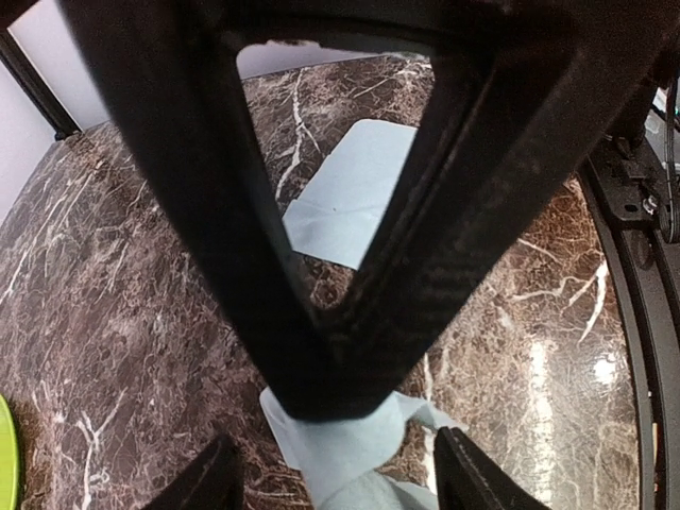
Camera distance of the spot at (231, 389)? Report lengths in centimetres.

Approx. 19.7 cm

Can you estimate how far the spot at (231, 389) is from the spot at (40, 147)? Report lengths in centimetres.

Approx. 61.5 cm

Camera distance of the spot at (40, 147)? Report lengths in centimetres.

Approx. 49.2 cm

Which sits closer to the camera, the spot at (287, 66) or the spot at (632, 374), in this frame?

The spot at (632, 374)

